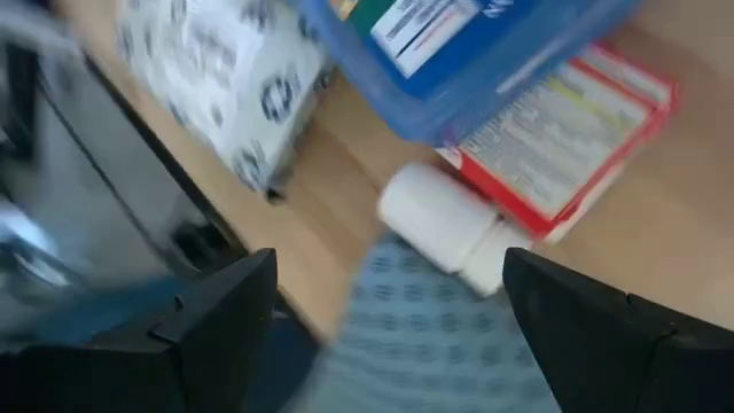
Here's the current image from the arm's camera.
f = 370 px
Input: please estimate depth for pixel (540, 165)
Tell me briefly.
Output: Looks like 0.157 m.
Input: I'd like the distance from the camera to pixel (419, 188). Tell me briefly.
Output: Looks like 0.194 m.
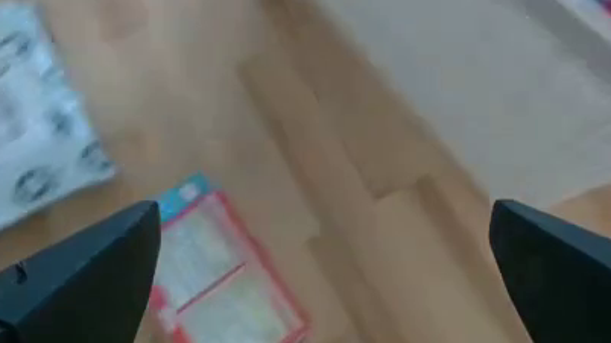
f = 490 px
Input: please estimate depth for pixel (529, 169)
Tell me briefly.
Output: Looks like 0.252 m.
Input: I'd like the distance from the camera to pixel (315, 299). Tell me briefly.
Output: Looks like 0.332 m.
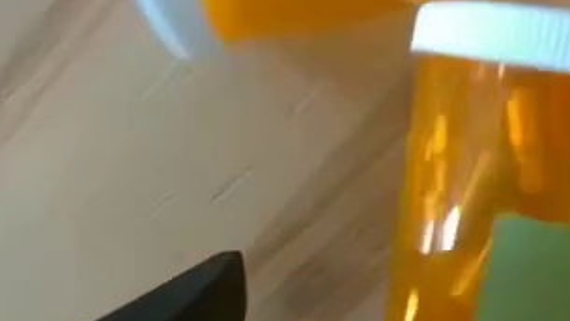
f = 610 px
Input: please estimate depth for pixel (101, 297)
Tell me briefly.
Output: Looks like 0.131 m.
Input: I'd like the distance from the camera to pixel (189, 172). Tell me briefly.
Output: Looks like 0.125 m.
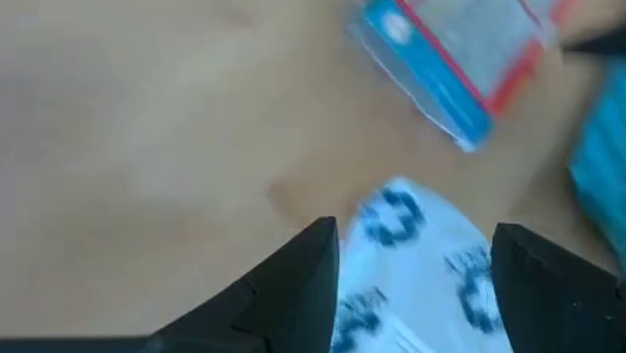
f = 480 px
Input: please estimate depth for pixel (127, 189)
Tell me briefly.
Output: Looks like 0.176 m.
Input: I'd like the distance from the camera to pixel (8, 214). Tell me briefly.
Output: Looks like 0.161 m.
